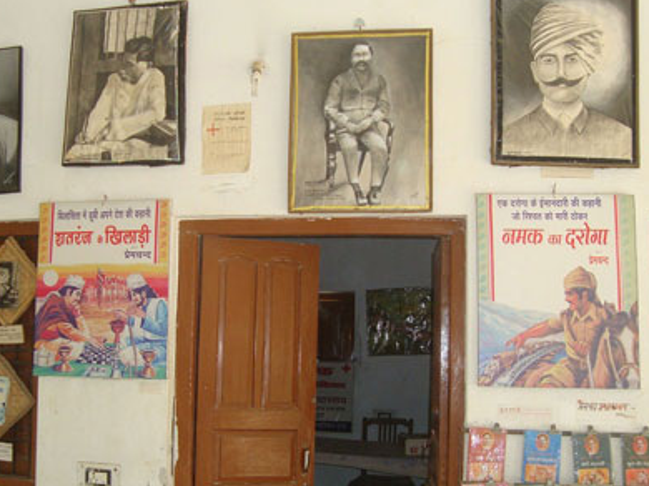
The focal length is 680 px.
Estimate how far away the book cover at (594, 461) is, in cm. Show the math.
Edge pixels: (591, 431), (591, 484)
Actual span ≈ 21.8 cm
Span in pixels = 484 − 431 = 53 px
Distance from the camera = focal length × actual span ÷ span in pixels = 680 × 21.8 ÷ 53 = 279.7 cm
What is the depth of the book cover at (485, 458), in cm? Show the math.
Edge pixels: (485, 427), (485, 483)
Actual span ≈ 23.1 cm
Span in pixels = 483 − 427 = 56 px
Distance from the camera = focal length × actual span ÷ span in pixels = 680 × 23.1 ÷ 56 = 280.5 cm
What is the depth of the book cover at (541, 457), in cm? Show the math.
Edge pixels: (542, 431), (542, 484)
Actual span ≈ 21.9 cm
Span in pixels = 484 − 431 = 53 px
Distance from the camera = focal length × actual span ÷ span in pixels = 680 × 21.9 ÷ 53 = 281.0 cm
